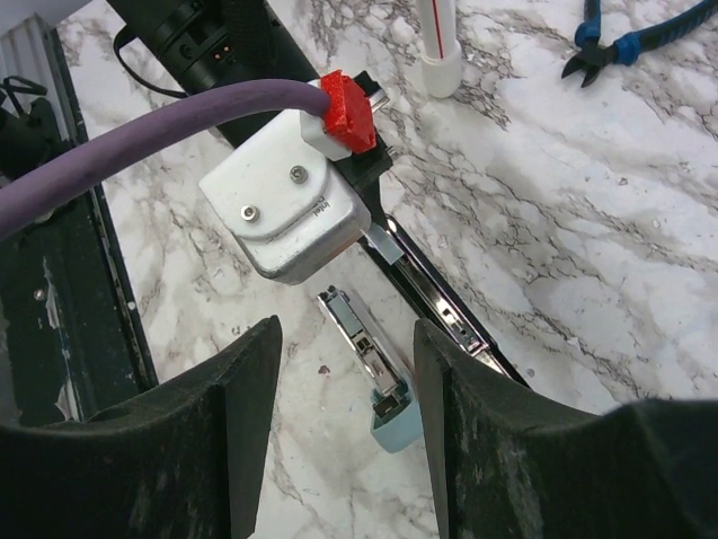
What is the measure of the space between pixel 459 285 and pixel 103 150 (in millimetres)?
297

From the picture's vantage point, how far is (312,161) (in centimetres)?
14.2

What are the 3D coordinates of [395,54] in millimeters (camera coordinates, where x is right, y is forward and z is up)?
(37, 447, 218)

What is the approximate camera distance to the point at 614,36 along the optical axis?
386mm

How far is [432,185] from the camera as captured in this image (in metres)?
0.384

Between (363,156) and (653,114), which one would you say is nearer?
(363,156)

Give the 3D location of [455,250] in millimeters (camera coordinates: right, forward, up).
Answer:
(78, 358, 15)

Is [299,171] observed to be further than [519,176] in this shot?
No

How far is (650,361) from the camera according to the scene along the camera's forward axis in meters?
0.293

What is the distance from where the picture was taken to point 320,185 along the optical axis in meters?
0.141

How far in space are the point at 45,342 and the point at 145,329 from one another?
11.6cm

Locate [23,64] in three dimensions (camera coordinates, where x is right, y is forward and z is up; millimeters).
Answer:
(-479, 628, 292)

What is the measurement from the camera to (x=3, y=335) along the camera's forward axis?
1.498 feet

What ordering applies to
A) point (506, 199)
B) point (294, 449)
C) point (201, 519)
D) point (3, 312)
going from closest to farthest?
point (201, 519) < point (294, 449) < point (506, 199) < point (3, 312)

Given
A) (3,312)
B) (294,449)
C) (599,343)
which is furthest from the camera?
(3,312)

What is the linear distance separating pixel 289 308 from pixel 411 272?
0.377 feet

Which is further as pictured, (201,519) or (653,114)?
(653,114)

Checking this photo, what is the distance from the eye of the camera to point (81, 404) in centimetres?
40.1

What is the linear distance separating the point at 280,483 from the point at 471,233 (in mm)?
245

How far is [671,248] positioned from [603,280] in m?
0.052

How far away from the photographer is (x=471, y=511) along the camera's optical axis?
0.229ft

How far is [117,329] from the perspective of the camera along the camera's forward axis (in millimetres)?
423

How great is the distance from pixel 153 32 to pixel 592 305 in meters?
0.312
